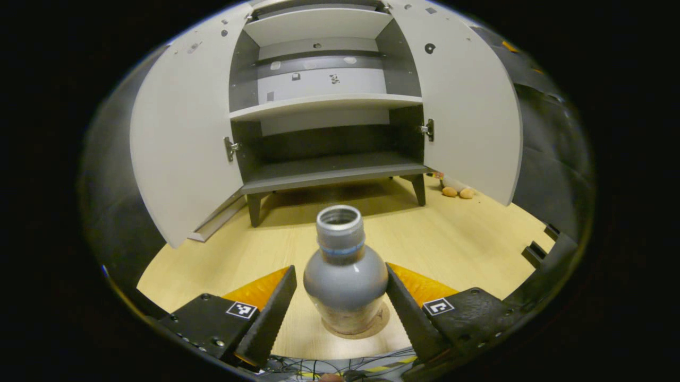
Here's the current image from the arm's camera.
**Question:** Between the grey bottle at pixel (345, 276) and the table at pixel (457, 233), which is nearer the lens?
**Answer:** grey bottle

**Question:** In this photo, does the surface at (393, 165) lie less than 30 centimetres from the point the shot was taken from?
**Answer:** no

**Question:** Distance from the grey bottle at pixel (345, 276) to the table at pixel (457, 233)? (Unit: centimeters) Just the number.
**Answer:** 32

